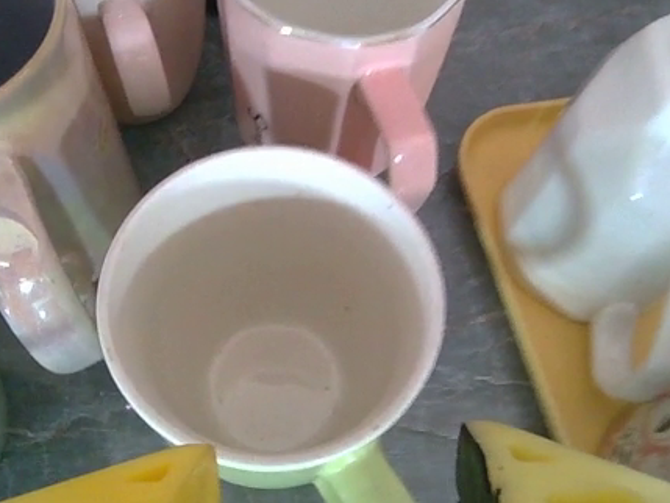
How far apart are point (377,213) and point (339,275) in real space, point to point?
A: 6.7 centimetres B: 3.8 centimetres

B

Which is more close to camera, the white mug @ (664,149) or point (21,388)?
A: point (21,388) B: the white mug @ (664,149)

B

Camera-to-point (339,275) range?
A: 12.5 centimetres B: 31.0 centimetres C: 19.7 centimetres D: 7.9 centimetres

C

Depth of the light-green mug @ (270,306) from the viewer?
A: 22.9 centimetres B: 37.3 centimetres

A

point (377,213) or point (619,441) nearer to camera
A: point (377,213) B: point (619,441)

A

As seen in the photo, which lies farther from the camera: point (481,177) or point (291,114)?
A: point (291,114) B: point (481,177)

B

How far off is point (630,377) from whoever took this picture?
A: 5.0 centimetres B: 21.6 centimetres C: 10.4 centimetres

B

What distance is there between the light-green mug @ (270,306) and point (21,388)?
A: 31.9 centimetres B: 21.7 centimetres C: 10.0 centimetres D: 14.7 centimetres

C

